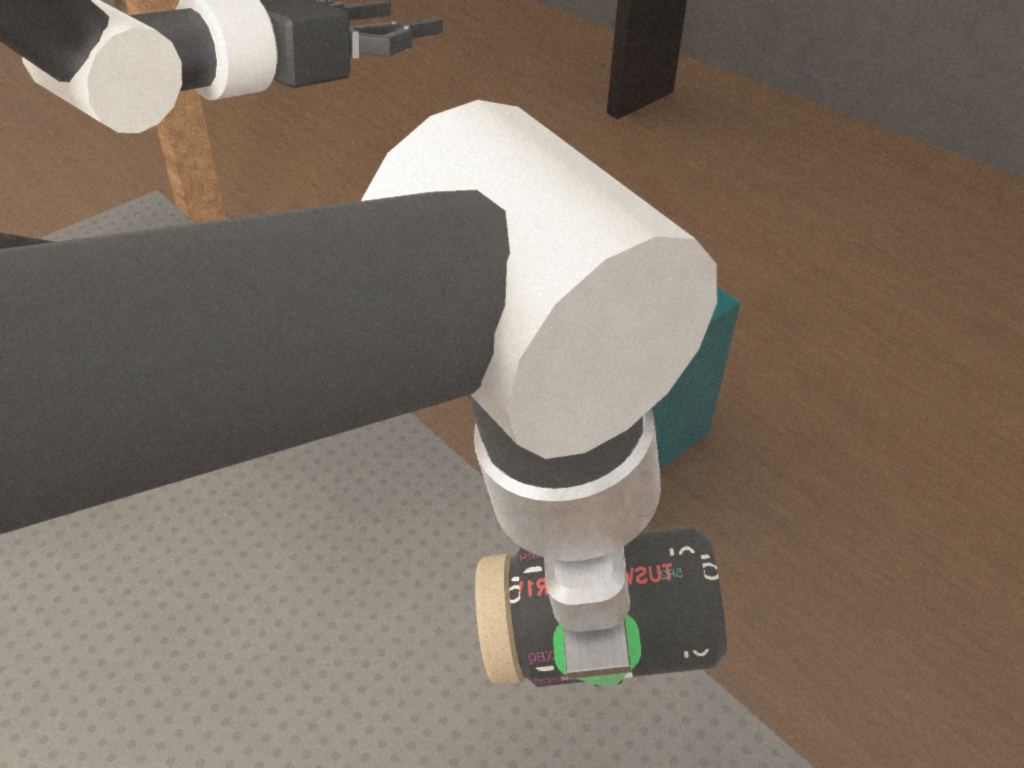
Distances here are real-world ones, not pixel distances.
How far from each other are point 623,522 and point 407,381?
0.444ft

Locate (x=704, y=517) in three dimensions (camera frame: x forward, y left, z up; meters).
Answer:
(1.580, -0.296, -0.205)

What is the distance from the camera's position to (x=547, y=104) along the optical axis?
2.441 m

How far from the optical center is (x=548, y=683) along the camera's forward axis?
17.71 inches

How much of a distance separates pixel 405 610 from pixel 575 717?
4.94 inches

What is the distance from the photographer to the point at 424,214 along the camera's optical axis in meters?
0.268

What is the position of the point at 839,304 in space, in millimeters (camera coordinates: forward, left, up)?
(1947, -620, 150)

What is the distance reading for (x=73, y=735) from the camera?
0.582 m

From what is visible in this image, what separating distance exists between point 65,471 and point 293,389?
52mm

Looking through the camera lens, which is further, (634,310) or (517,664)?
(517,664)

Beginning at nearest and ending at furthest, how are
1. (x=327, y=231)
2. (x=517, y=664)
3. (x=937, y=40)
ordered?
(x=327, y=231), (x=517, y=664), (x=937, y=40)

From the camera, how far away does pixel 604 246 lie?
0.870 ft

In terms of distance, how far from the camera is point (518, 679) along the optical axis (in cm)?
45.1

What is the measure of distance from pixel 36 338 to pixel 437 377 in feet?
0.326

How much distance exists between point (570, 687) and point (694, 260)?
1.277 feet

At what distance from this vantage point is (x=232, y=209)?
211.3 cm

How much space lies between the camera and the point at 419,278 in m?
0.254

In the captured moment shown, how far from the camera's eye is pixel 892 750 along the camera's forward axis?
1321mm

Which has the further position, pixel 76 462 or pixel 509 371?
pixel 509 371

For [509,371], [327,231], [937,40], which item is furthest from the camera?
[937,40]

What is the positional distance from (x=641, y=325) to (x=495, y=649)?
0.666ft

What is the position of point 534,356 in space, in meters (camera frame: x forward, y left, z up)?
(0.269, -0.006, 0.007)
